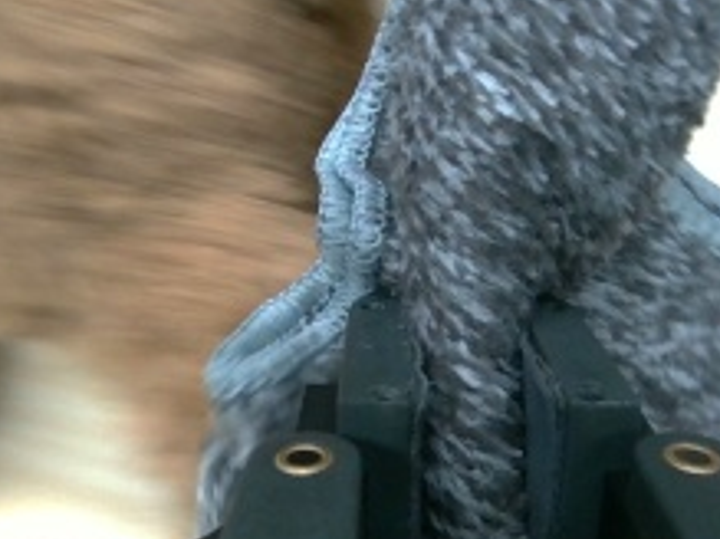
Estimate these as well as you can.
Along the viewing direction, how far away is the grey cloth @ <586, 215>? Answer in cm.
Approximately 8.6 centimetres
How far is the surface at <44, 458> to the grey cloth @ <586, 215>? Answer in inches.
Approximately 5.9 inches
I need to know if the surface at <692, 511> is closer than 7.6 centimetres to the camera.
Yes
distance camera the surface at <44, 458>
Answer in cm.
Approximately 17.9 centimetres
